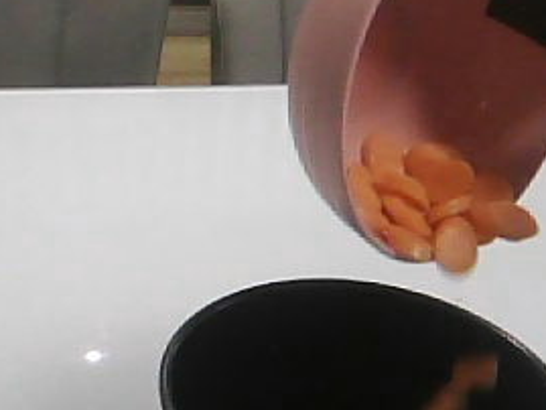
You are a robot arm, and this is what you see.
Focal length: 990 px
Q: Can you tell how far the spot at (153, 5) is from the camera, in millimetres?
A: I'd say 1281 mm.
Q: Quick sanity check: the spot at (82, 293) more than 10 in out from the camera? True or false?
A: true
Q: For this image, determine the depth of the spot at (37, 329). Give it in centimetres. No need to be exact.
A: It's 57 cm away.
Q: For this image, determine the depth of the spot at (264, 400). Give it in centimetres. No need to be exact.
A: About 50 cm from the camera.
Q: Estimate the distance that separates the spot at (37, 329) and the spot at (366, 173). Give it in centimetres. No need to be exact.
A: Just about 27 cm.
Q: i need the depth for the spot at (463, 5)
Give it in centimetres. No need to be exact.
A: Estimated at 40 cm.
